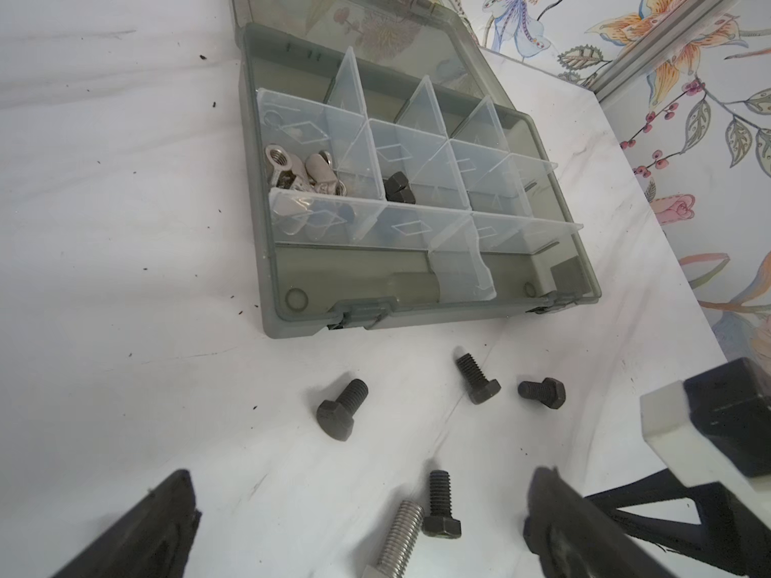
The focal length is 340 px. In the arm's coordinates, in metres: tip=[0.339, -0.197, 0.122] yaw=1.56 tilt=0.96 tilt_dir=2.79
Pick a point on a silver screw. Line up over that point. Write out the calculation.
Silver screw: pixel (400, 537)
Spot straight below the gripper: (270, 475)
Offset right in the picture ~ 0.073 m
Offset up in the picture ~ -0.031 m
Picture right, in the arm's axes = (cos(yaw), sin(yaw)) = (cos(1.56), sin(1.56)) = (0.011, 1.000)
Picture up, in the arm's axes = (-sin(yaw), cos(yaw)) = (-1.000, 0.011)
Move = offset right * picture right + offset up * picture up = 0.073 * (0.011, 1.000) + (-0.031) * (-1.000, 0.011) = (0.032, 0.073) m
Goal = tip + move = (0.339, -0.197) + (0.032, 0.073) = (0.371, -0.124) m
Distance to move = sqrt(0.032**2 + 0.073**2) = 0.080 m
Already lined up (within 0.02 m)? 0.080 >= 0.02, so no
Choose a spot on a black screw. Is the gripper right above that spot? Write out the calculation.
Black screw: pixel (439, 500)
Spot straight below the gripper: (270, 475)
Offset right in the picture ~ 0.103 m
Offset up in the picture ~ -0.015 m
Picture right, in the arm's axes = (cos(yaw), sin(yaw)) = (cos(1.56), sin(1.56)) = (0.011, 1.000)
Picture up, in the arm's axes = (-sin(yaw), cos(yaw)) = (-1.000, 0.011)
Move = offset right * picture right + offset up * picture up = 0.103 * (0.011, 1.000) + (-0.015) * (-1.000, 0.011) = (0.016, 0.103) m
Goal = tip + move = (0.339, -0.197) + (0.016, 0.103) = (0.355, -0.094) m
Distance to move = sqrt(0.016**2 + 0.103**2) = 0.104 m
Lined up (within 0.02 m)? 0.104 >= 0.02, so no
